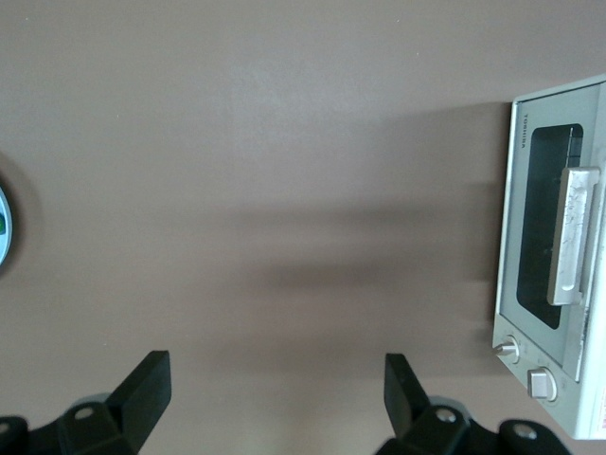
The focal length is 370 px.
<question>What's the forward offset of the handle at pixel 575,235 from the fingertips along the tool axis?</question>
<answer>19.0 cm</answer>
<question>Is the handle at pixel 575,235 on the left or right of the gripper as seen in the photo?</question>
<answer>right</answer>
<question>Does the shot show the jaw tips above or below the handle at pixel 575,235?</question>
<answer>below</answer>
